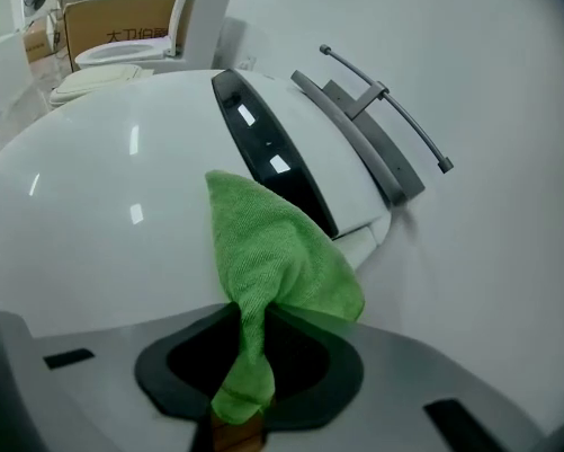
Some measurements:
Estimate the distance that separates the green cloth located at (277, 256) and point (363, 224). Roughly 10.9 centimetres in a straight line.
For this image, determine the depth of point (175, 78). Close to 18.7 centimetres.
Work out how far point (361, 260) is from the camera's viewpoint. Maybe 16.2 centimetres.
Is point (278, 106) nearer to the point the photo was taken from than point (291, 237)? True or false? False
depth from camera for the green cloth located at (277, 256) About 10.6 centimetres from the camera.
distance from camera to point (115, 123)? Roughly 12.2 centimetres from the viewpoint.
